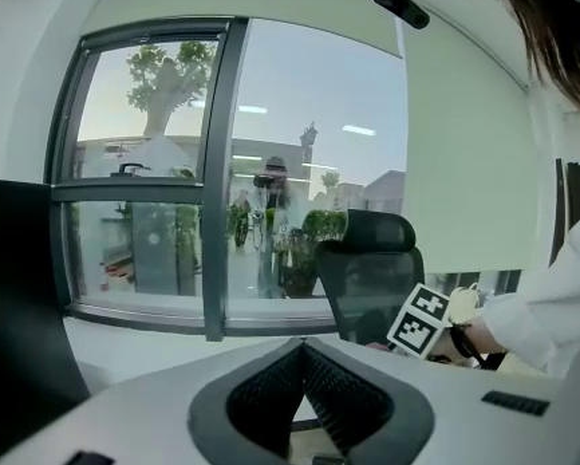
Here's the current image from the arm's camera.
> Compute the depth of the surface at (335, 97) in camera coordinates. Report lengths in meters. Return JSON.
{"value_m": 0.860}
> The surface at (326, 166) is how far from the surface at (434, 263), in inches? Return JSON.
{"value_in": 31.2}
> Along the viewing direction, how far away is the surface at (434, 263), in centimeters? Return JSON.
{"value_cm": 95.7}
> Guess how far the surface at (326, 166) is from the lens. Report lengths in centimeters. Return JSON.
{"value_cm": 91.0}
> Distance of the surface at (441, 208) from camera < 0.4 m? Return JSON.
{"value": false}
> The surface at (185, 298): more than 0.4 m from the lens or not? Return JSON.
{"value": true}
